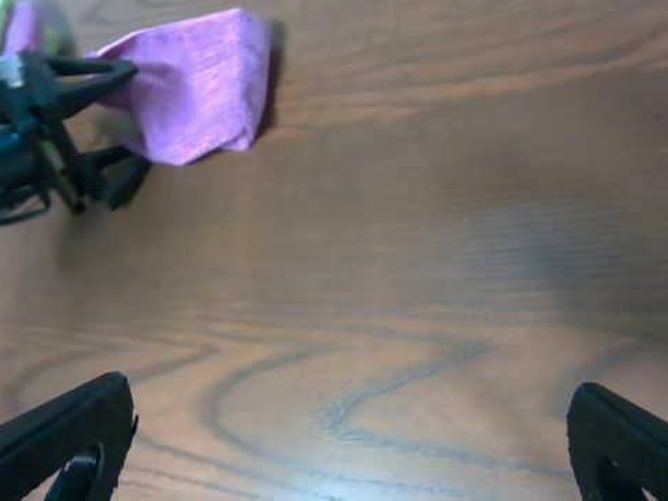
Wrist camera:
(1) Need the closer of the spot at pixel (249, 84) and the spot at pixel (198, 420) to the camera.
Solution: the spot at pixel (198, 420)
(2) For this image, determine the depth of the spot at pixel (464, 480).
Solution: 9.7 in
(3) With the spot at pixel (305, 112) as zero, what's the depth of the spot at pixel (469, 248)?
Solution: -3.8 in
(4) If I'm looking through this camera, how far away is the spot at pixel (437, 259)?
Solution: 11.7 in
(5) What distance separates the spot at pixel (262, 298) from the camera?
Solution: 13.3 in
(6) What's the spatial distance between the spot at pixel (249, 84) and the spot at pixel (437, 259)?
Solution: 8.8 in
